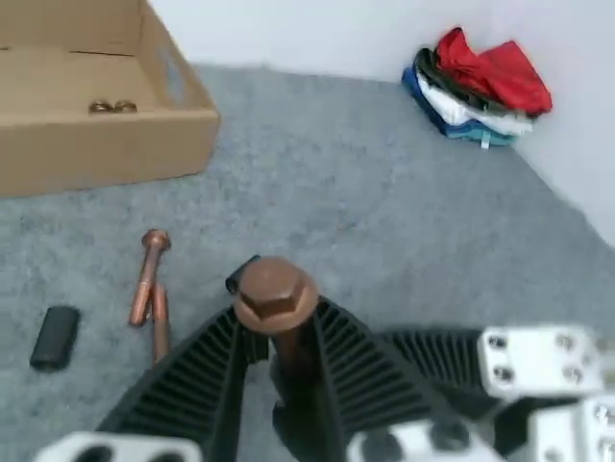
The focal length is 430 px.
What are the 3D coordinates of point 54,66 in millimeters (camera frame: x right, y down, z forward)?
(-236, -153, 408)

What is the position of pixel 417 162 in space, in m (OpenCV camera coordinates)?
(0.143, -0.088, 0.556)

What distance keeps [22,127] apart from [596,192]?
2.197 feet

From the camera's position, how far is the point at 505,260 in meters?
0.493

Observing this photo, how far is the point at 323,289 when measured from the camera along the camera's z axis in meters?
0.366

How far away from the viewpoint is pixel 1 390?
0.236m

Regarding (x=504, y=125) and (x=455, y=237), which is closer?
(x=455, y=237)

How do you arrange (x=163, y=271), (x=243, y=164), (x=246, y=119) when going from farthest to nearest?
(x=246, y=119) → (x=243, y=164) → (x=163, y=271)

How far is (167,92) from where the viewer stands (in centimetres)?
42.5

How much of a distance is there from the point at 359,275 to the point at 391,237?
73 millimetres

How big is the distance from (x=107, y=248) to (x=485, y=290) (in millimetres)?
356

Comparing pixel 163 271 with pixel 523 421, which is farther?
pixel 163 271

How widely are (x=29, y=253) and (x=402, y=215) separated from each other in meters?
0.344

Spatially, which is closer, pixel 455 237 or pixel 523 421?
pixel 523 421

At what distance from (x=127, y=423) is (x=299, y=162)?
15.71 inches

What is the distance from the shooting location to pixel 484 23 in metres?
0.685

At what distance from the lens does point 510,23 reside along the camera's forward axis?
0.679 meters

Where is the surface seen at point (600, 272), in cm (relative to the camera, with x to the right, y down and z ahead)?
(37.3, 5.3, 55.3)

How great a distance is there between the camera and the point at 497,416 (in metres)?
0.135

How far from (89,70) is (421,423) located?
1.510 feet

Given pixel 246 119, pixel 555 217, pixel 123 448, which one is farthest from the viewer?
pixel 555 217

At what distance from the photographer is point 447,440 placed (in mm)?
72

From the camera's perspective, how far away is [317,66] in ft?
1.978
